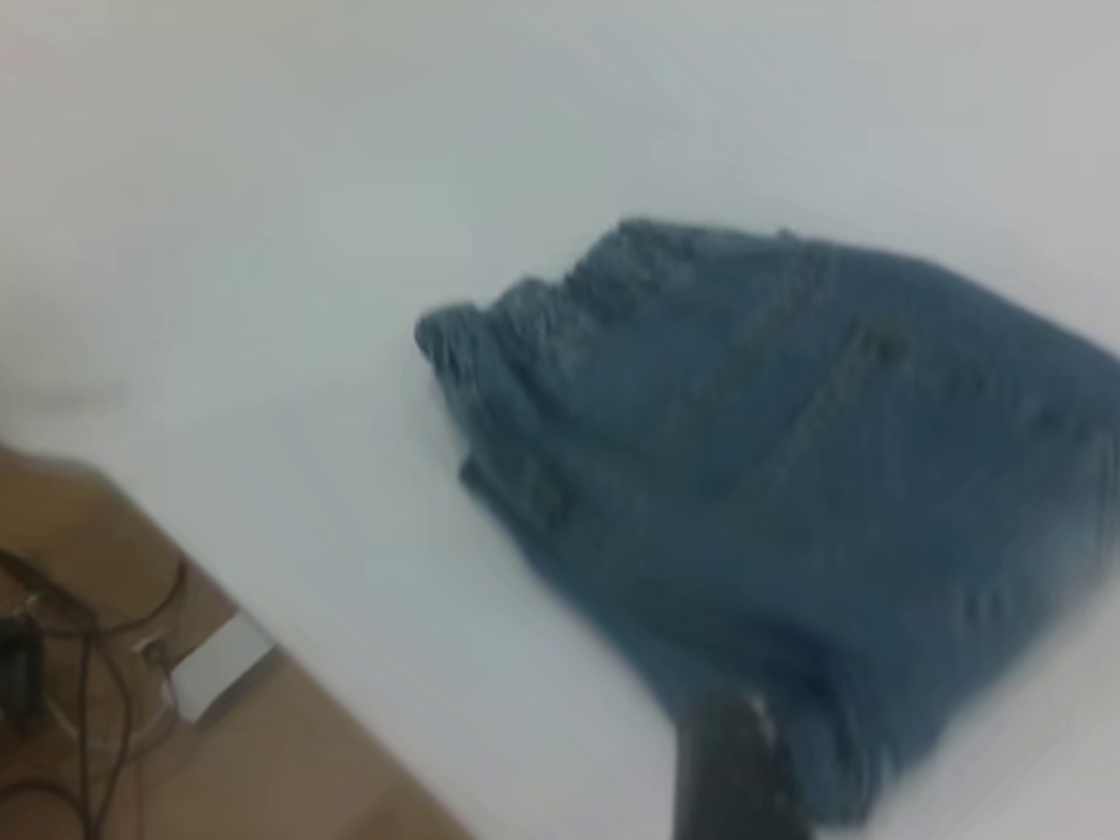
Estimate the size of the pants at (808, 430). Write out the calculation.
Real size ~ 25.2 cm
Endpoints: (608, 232), (1026, 646)
Size in the image = sqrt((1026 - 608)**2 + (646 - 232)**2) = 588 px
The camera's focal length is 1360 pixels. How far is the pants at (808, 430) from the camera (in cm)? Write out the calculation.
Distance = focal length * real size / size in the image = 1360 * 25.2 / 588 = 58.3 cm
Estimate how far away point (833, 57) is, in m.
0.74
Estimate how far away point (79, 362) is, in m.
0.69
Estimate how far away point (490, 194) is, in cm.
72.5
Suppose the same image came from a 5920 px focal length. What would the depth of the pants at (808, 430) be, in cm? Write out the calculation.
Distance = focal length * real size / size in the image = 5920 * 25.2 / 588 = 253.7 cm
